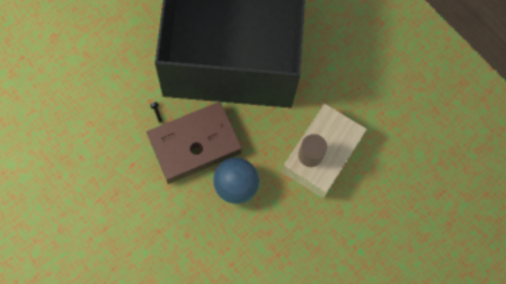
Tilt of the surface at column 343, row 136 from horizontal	0°
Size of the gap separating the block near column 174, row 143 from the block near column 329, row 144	2.2 inches
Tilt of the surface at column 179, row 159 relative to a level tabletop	0°
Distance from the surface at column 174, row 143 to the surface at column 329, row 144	7.6 inches
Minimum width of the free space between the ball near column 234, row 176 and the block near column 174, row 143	0.3 inches
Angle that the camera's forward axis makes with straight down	17°
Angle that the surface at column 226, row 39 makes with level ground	0°
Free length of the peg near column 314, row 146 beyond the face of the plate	1.6 inches
